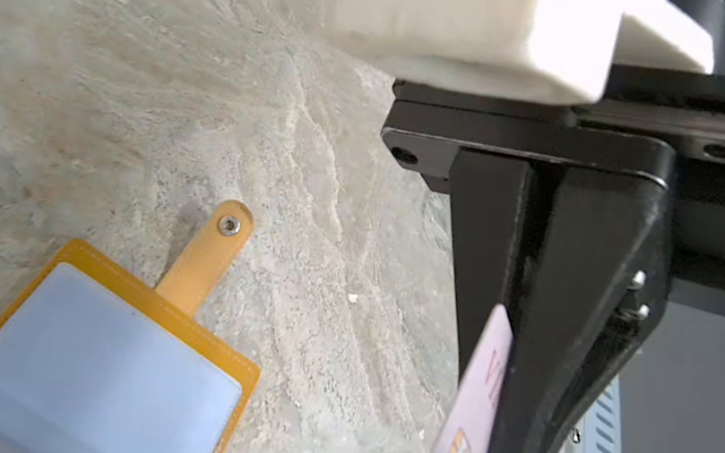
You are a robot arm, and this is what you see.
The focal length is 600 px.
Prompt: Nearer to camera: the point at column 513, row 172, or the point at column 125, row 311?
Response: The point at column 513, row 172

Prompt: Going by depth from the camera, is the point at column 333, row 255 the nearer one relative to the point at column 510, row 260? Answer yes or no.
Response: No

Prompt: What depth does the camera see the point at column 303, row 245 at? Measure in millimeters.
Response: About 363 mm

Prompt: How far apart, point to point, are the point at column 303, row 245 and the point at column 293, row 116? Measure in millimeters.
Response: About 90 mm

